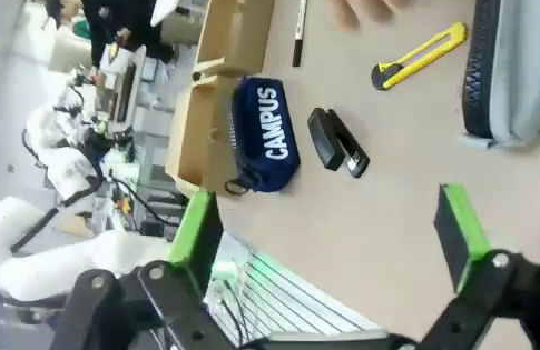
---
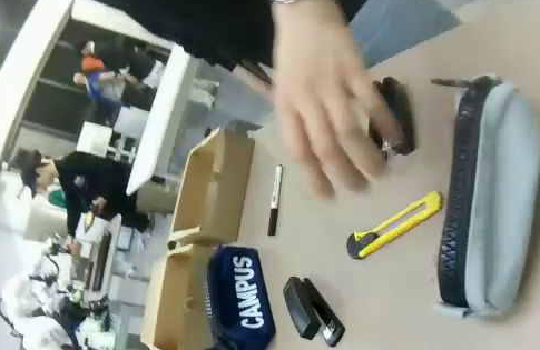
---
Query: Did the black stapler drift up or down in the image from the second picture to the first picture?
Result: up
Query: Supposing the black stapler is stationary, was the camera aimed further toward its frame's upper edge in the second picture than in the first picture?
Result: yes
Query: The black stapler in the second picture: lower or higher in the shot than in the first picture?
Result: lower
